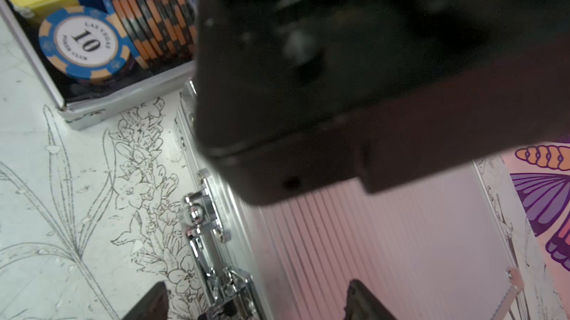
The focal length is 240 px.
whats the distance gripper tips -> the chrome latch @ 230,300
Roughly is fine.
1 inch.
